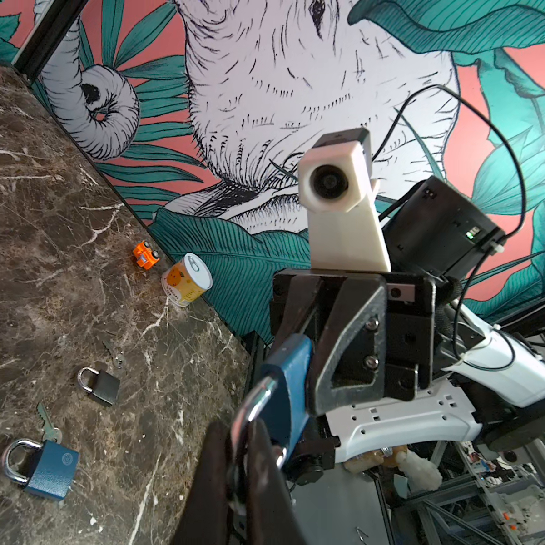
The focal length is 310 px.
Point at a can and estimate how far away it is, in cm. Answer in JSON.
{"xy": [186, 280], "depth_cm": 54.8}
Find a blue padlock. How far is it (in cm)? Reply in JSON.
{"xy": [47, 481], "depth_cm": 26.5}
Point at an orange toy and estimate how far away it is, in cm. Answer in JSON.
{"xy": [146, 256], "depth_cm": 54.1}
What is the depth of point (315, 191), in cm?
17.5
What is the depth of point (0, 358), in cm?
30.1
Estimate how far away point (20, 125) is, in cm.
50.0
